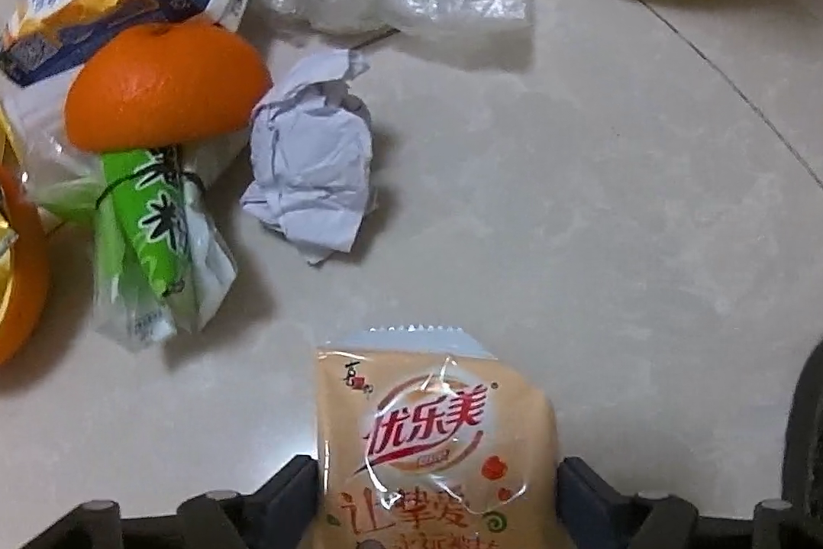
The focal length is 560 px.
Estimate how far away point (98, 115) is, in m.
0.14
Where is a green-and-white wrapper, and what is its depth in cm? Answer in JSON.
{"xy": [159, 232], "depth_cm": 13.8}
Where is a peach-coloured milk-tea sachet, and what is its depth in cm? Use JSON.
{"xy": [434, 483], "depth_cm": 12.8}
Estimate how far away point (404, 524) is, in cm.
12.6
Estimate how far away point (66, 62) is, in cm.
16.9
